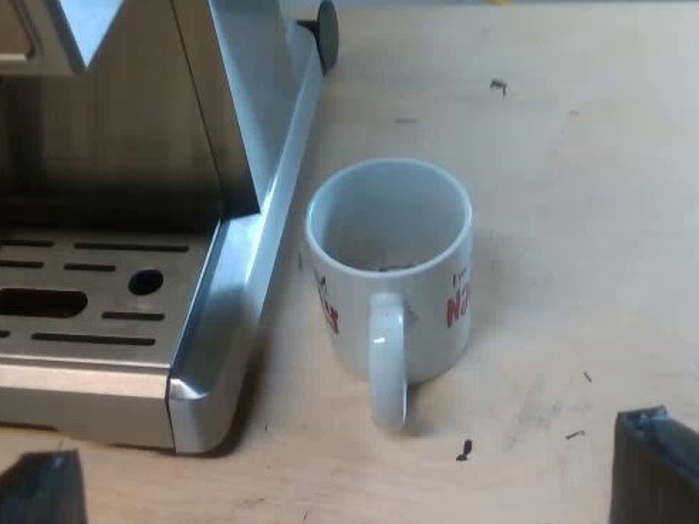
From the viewpoint of this photo, the slotted drip tray at [36, 304] is 0.466 m away.
From the viewpoint of this photo, pixel [151, 104] is 0.446 m away.
From the viewpoint of this photo, pixel [682, 398] is 0.452 m away.
From the viewpoint of this photo, the mug at [392, 276] is 0.402 m away.
From the viewpoint of this photo, pixel [691, 328] is 0.480 m away.
From the viewpoint of this photo, pixel [489, 81] is 0.640 m away.
